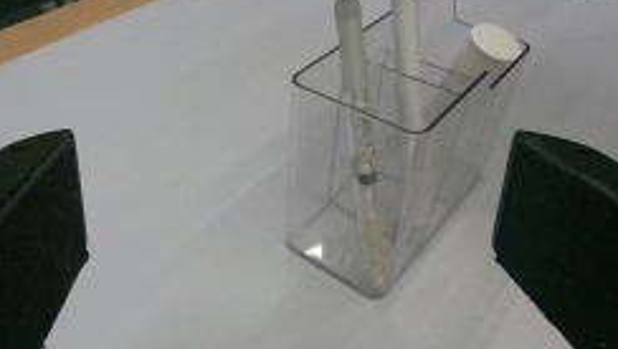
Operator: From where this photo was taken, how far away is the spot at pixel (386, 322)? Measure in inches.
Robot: 10.3
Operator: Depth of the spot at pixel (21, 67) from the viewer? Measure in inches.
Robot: 16.6
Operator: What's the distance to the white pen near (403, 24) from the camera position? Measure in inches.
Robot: 10.7
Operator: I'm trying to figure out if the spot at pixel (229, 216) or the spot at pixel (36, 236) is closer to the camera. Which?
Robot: spot at pixel (36, 236)
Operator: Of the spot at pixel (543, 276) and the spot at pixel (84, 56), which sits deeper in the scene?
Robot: spot at pixel (84, 56)
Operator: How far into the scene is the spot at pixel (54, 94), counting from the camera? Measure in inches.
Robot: 15.6
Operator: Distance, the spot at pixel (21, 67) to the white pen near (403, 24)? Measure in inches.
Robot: 12.4
